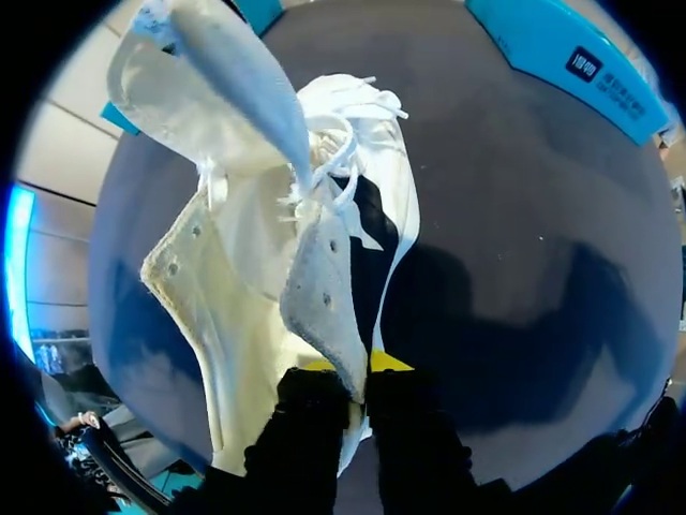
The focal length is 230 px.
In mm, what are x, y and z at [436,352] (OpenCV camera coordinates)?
(58, 66, 151)

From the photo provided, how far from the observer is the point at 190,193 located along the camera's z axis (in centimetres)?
20.1

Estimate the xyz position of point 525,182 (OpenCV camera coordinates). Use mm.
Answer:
(148, -72, 150)

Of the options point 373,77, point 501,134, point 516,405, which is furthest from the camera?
point 373,77

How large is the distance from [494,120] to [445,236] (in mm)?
139

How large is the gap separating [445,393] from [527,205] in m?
0.17

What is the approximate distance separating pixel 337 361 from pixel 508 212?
0.17 m

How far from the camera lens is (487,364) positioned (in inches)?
5.66

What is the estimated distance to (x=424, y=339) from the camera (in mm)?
154

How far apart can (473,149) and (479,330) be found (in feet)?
0.49

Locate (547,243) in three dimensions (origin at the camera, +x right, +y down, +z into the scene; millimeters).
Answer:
(162, -18, 143)

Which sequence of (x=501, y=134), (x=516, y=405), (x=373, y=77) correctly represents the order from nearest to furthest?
(x=516, y=405) < (x=501, y=134) < (x=373, y=77)

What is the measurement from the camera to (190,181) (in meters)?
0.20

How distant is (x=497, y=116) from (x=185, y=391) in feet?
1.52

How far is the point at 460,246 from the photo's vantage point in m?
0.16

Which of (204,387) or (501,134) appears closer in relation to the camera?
(501,134)

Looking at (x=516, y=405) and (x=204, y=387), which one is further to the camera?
(x=204, y=387)

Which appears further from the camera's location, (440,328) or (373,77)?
(373,77)

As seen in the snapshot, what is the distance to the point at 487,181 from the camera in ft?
0.51

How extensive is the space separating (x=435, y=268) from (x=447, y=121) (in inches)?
5.34

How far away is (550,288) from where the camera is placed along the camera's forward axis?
0.14 meters

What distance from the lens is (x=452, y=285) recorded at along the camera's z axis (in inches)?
6.07

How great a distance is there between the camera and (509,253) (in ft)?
0.49
